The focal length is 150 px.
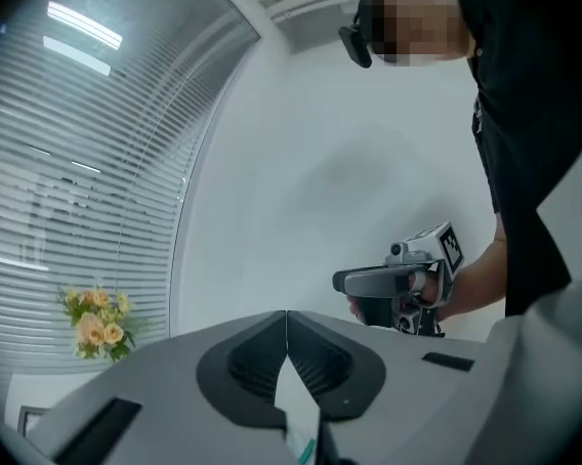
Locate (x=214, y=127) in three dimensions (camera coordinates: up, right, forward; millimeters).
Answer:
(385, -278, 470)

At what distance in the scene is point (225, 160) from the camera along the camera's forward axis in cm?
53.0

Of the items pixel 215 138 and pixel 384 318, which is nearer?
pixel 384 318

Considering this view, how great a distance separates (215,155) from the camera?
49.5 cm

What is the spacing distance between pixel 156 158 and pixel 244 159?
11.40 inches

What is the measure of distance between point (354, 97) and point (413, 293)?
67.9 cm

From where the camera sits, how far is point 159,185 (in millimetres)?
352

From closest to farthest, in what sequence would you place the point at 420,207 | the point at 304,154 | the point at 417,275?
the point at 417,275, the point at 420,207, the point at 304,154

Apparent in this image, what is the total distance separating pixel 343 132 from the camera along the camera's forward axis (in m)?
0.446

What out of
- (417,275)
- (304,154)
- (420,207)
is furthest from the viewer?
(304,154)

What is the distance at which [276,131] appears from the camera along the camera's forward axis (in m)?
0.519

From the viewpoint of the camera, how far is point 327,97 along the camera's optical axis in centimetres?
48.9

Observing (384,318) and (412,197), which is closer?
(384,318)

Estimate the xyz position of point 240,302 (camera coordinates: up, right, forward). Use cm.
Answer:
(-22.1, -16.0, 44.8)

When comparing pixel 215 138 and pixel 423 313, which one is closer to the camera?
pixel 423 313

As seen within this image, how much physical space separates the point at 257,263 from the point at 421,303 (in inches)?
16.06

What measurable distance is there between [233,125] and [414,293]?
0.741 meters

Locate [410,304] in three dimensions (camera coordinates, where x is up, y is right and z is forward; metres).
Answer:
(-0.093, 0.154, 0.159)

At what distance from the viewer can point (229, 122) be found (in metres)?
0.513

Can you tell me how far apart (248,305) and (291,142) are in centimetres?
55.6

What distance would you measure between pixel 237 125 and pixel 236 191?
0.303 metres

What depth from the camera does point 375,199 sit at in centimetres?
39.7

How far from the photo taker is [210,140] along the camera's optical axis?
1.532 feet
